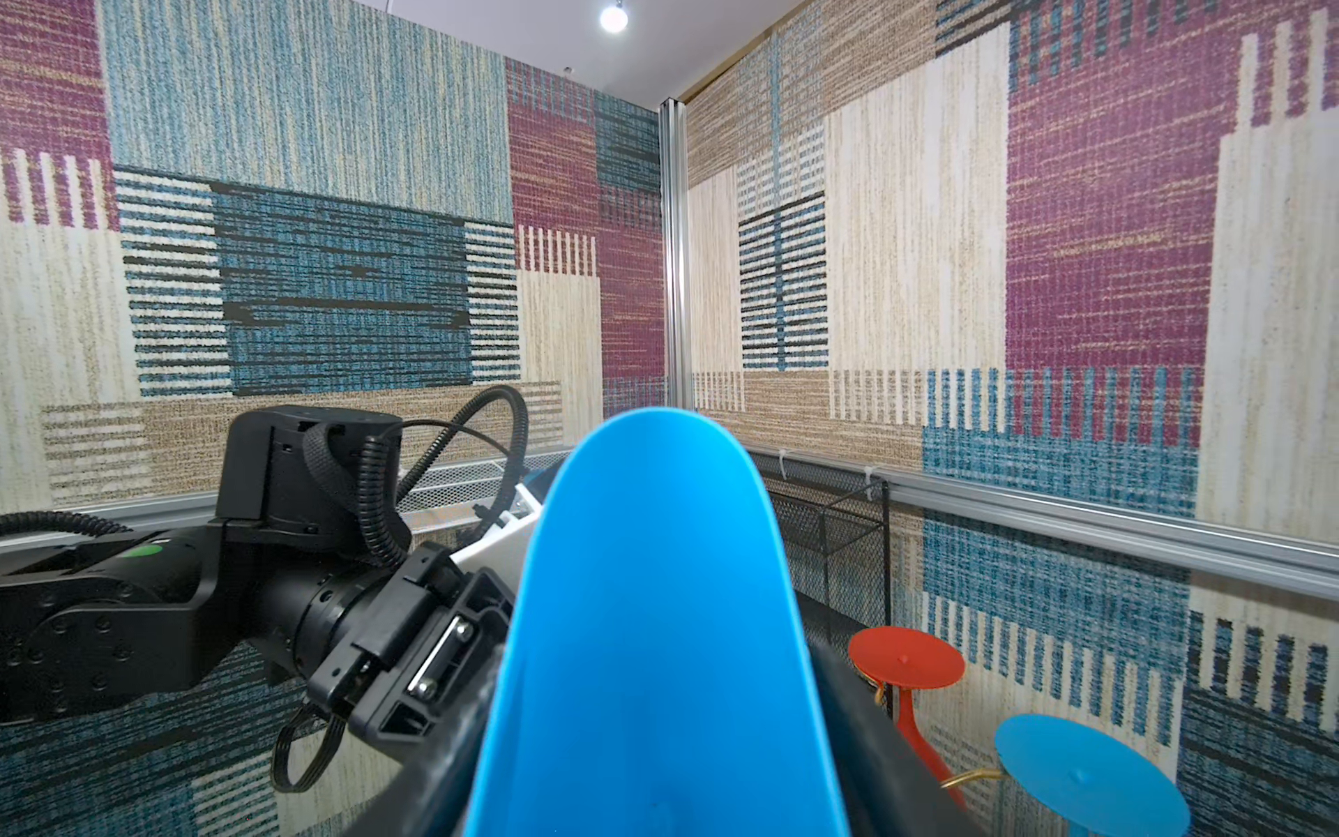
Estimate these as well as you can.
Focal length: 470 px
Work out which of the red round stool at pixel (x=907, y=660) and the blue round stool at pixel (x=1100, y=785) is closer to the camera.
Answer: It's the blue round stool.
